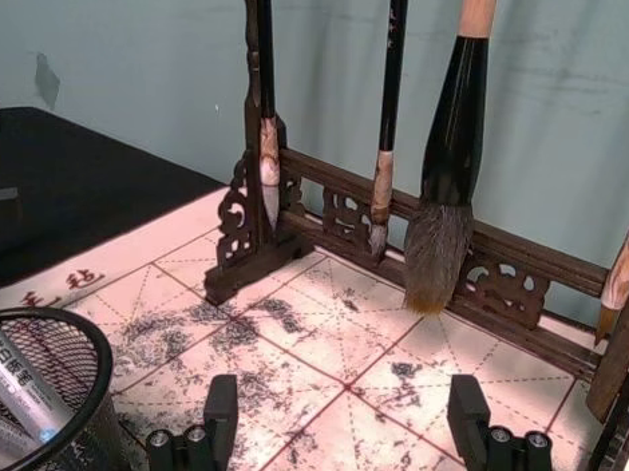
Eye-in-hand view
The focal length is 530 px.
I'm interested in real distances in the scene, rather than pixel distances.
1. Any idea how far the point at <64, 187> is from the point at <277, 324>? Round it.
Approx. 31 centimeters
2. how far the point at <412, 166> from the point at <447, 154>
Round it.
Approx. 18 centimeters
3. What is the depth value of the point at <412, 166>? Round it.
Approx. 41 centimeters
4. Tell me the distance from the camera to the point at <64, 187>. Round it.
Approx. 54 centimeters
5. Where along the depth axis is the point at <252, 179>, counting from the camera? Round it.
Approx. 36 centimeters
